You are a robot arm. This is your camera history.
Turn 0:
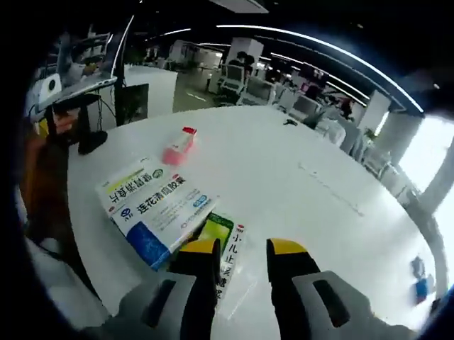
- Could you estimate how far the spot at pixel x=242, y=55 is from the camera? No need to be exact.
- 249 cm
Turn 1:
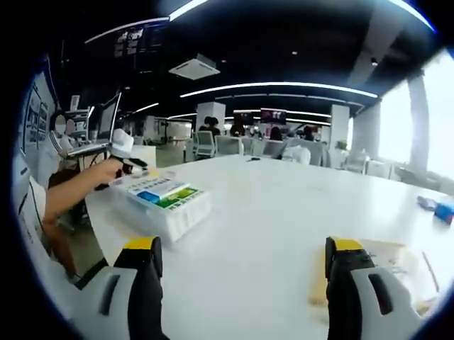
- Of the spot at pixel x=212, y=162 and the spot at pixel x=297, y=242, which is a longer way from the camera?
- The spot at pixel x=212, y=162
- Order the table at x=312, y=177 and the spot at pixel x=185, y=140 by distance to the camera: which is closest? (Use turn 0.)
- The spot at pixel x=185, y=140
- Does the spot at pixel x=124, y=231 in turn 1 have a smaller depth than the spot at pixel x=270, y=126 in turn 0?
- Yes
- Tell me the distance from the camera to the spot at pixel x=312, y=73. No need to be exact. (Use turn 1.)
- 294 cm
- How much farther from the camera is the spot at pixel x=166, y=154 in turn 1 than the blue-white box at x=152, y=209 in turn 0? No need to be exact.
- 458 cm
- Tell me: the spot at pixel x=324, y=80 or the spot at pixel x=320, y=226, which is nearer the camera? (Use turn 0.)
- The spot at pixel x=320, y=226
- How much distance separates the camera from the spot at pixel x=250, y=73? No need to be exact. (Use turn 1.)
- 347 cm
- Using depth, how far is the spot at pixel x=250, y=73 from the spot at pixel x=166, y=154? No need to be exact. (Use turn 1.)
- 371 cm
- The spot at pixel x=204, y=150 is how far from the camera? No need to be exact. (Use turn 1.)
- 312 cm
